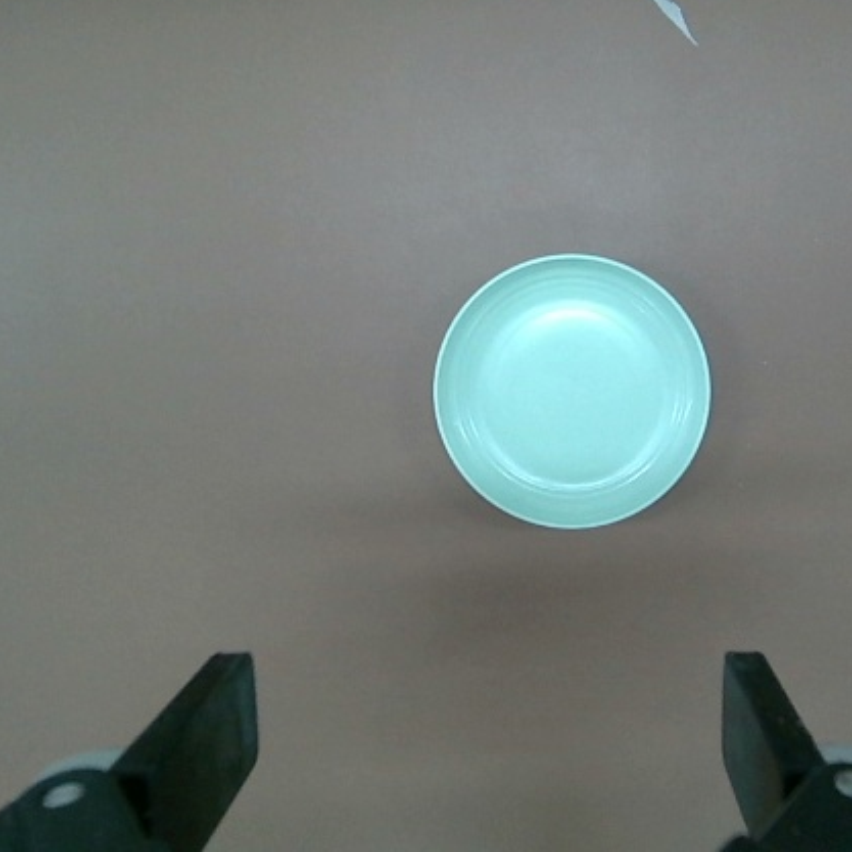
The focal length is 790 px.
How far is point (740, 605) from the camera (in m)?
0.599
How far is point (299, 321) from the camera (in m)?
0.590
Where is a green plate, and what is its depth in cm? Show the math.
Location: (573, 391)
Opposite edges: (475, 294), (667, 486)
Size in the image = √((667 − 475)² + (486 − 294)²) = 272 px
Physical size ≈ 19.5 cm
Distance from the camera = focal length × physical size / size in the image = 790 × 19.5 / 272 = 56.6 cm
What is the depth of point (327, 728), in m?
0.613
